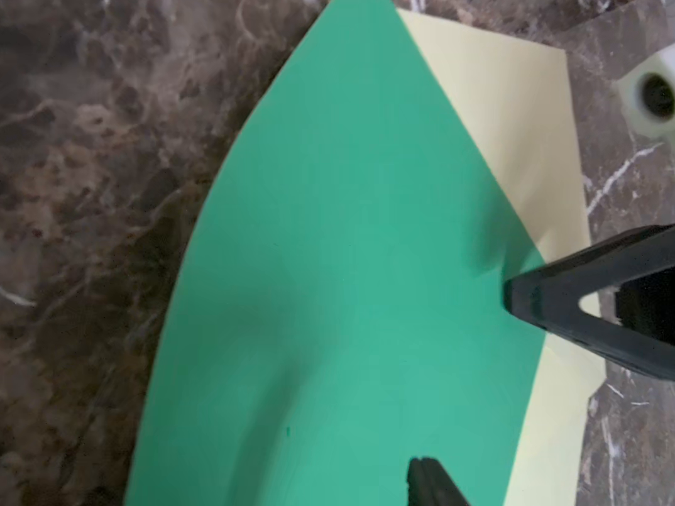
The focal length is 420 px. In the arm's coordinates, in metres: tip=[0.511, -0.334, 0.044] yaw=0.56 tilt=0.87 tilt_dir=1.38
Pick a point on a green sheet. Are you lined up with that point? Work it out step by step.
Green sheet: at (345, 356)
Going straight down, the gripper lands at: (261, 450)
Error right in the image ~ 0.030 m
Error up in the image ~ 0.020 m
Image right, in the arm's axes = (cos(yaw), sin(yaw)) = (cos(0.56), sin(0.56)) = (0.847, 0.531)
Image up, in the arm's axes = (-sin(yaw), cos(yaw)) = (-0.531, 0.847)
Move = error right * image right + error up * image up = 0.030 * (0.847, 0.531) + 0.020 * (-0.531, 0.847) = (0.015, 0.033) m
Target = tip + move = (0.511, -0.334) + (0.015, 0.033) = (0.526, -0.301) m
Length of the move = sqrt(0.015**2 + 0.033**2) = 0.036 m
Lined up (within 0.02 m)? 0.036 >= 0.02, so no
